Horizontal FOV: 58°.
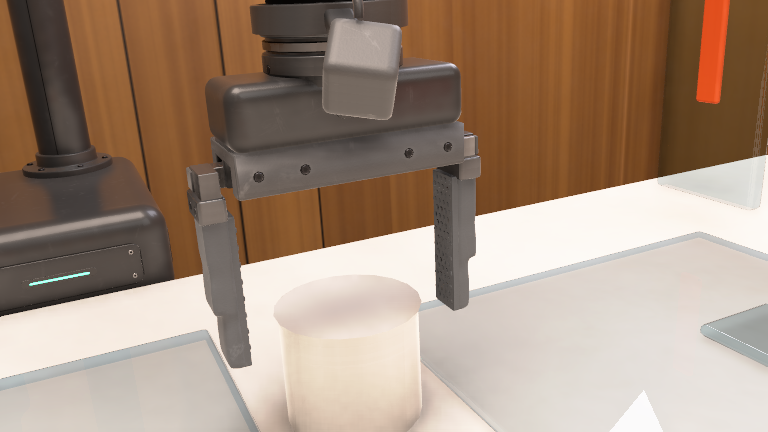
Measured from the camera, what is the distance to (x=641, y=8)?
1.42 meters

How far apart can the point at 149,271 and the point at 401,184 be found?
732mm

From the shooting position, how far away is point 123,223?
57.9 centimetres

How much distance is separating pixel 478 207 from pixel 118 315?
3.068 ft

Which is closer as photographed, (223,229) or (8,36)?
(223,229)

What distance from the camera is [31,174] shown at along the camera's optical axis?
0.71 m

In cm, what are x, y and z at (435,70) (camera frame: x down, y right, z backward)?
(-6.6, 2.3, -31.3)

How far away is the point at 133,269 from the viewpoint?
23.16 inches

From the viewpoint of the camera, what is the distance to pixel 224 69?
1.09m

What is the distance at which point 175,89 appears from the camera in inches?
41.92

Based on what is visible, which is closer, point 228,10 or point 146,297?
point 146,297

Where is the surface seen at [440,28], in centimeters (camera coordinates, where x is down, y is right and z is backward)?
(-33.5, 10.1, -123.2)

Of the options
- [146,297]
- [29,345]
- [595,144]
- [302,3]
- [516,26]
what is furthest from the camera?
[595,144]

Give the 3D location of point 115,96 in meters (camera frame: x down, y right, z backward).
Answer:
(-0.179, -0.401, -1.031)

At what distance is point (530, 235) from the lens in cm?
64.3

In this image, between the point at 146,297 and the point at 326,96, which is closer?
the point at 326,96

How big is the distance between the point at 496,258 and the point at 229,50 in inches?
26.23

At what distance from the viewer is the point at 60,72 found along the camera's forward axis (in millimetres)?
698

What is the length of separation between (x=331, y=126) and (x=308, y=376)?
0.434 feet

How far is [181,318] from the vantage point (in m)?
0.52

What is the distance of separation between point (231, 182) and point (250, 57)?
0.84 metres

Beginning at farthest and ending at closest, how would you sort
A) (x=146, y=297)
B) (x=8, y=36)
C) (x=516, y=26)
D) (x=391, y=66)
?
(x=516, y=26)
(x=8, y=36)
(x=146, y=297)
(x=391, y=66)

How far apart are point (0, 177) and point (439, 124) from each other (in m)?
0.58
